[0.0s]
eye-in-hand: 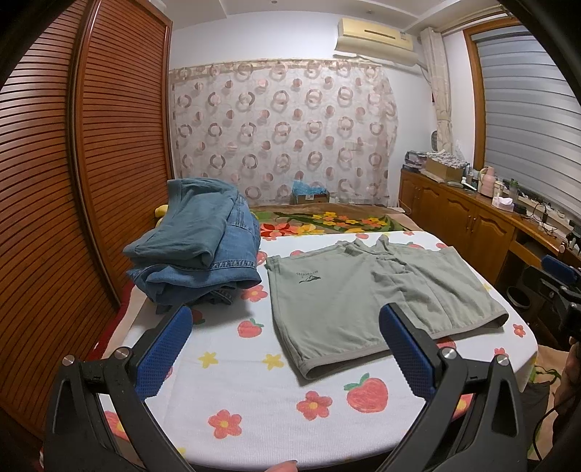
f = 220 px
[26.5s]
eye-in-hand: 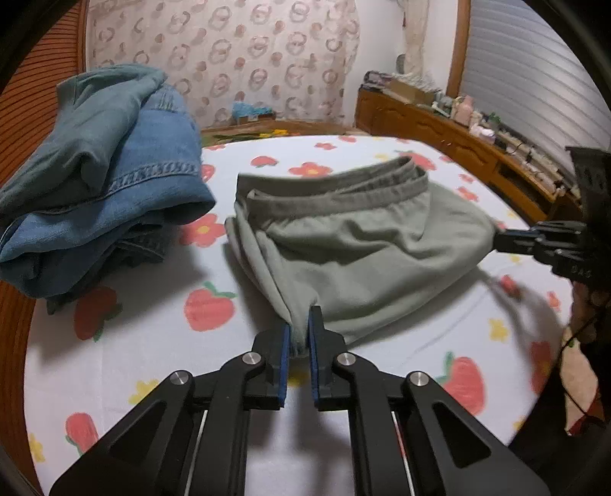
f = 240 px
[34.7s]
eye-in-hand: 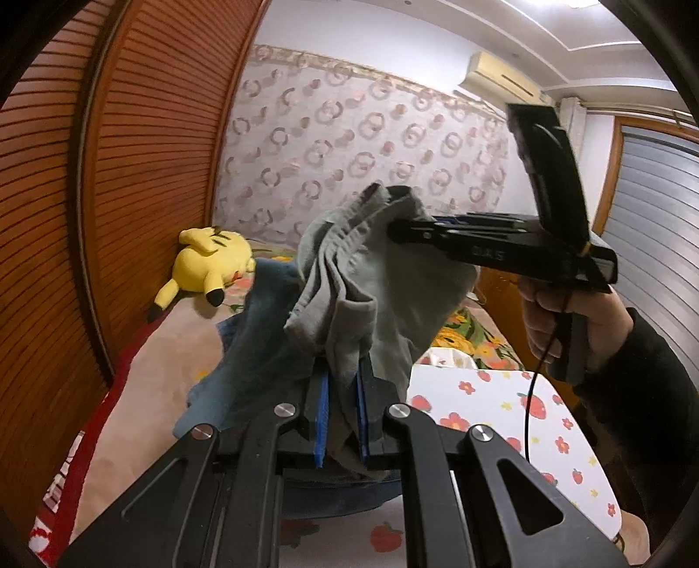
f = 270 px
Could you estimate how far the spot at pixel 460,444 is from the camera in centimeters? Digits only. 6.4
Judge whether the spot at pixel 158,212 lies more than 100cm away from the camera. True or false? False.
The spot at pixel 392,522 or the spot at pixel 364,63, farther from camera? spot at pixel 364,63
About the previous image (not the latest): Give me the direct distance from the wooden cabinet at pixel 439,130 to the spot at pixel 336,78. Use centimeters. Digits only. 103.7
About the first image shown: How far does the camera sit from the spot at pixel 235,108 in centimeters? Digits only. 183.0
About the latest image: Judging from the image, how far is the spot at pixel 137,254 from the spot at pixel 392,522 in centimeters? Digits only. 79.7
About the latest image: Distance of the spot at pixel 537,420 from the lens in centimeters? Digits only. 34.9
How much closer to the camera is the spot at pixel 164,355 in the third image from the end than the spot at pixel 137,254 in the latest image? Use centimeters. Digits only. 50.5
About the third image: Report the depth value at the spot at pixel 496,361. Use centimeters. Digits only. 99.3
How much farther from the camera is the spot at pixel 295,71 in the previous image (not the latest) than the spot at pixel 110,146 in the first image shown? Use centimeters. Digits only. 91.3
